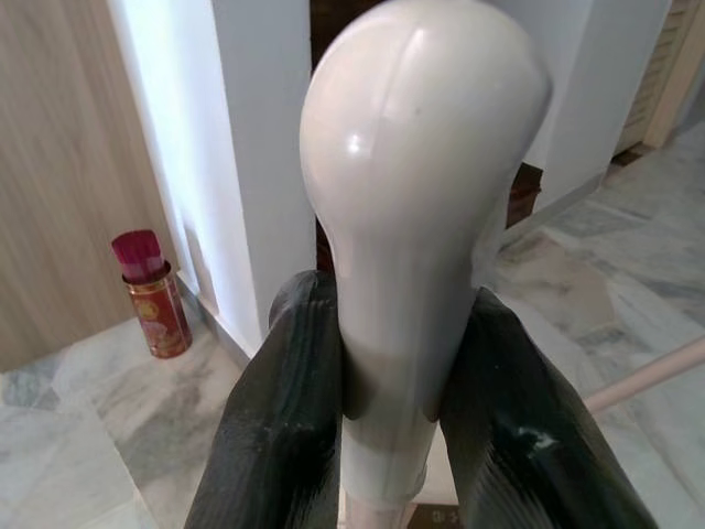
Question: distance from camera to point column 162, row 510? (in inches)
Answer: 32.4in

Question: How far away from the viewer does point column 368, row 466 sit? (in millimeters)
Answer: 98mm

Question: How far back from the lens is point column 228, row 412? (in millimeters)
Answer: 62mm

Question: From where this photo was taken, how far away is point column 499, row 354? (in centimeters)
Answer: 6.8cm

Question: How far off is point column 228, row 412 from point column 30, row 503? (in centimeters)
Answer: 105.5cm

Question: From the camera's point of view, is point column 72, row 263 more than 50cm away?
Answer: yes

